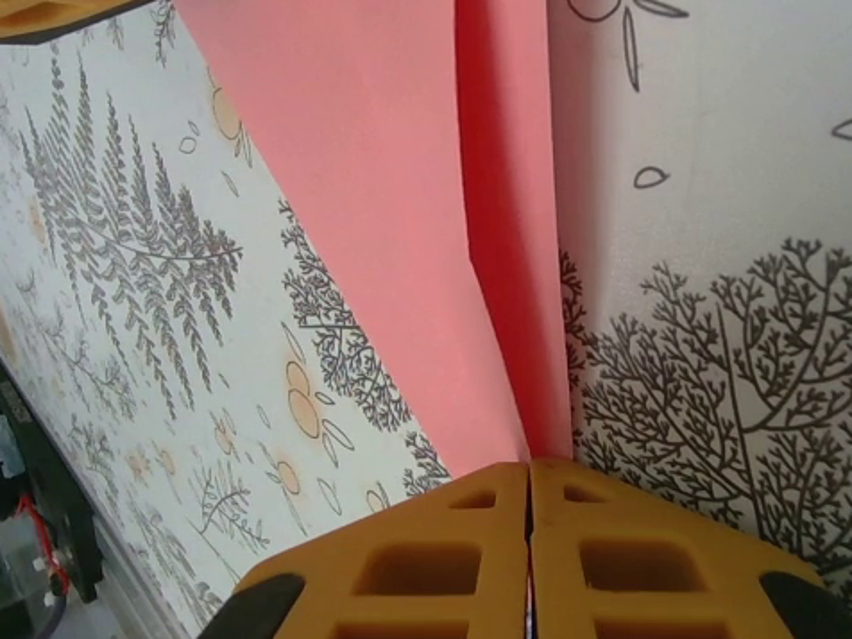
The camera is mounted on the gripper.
Query: How far is the paper @ (502, 24) beyond where the jaws currently end, along the gripper axis?
Result: 0.9 centimeters
Query: Relative to the gripper's current aim, how far over and up or down is the paper @ (502, 24)?
Result: Left 0.3 centimeters, up 5.9 centimeters
